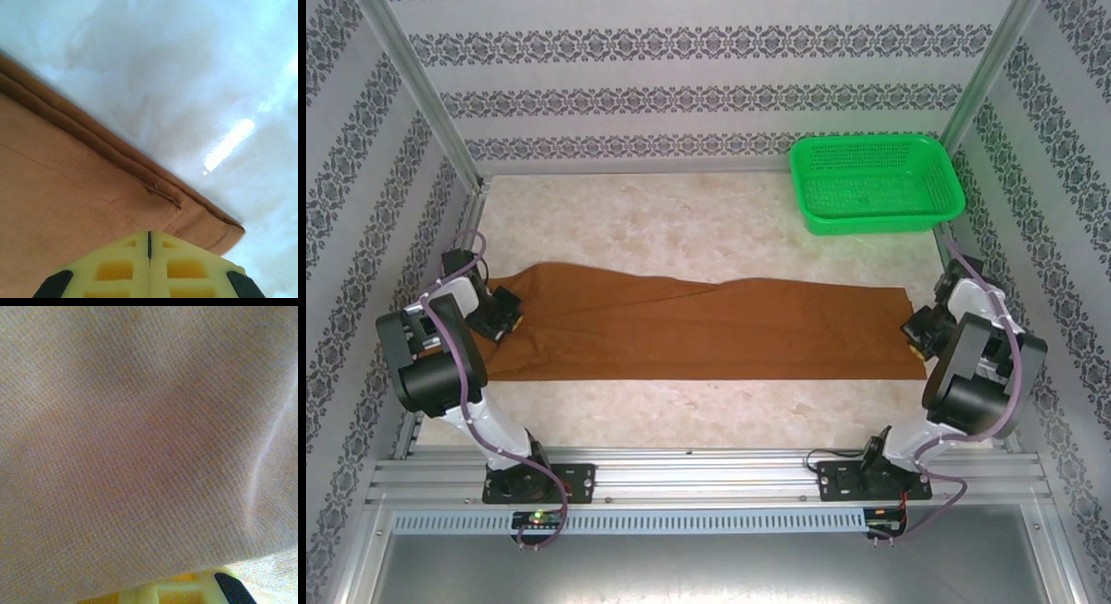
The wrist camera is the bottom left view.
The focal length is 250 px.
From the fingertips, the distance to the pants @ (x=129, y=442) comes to 44 mm.
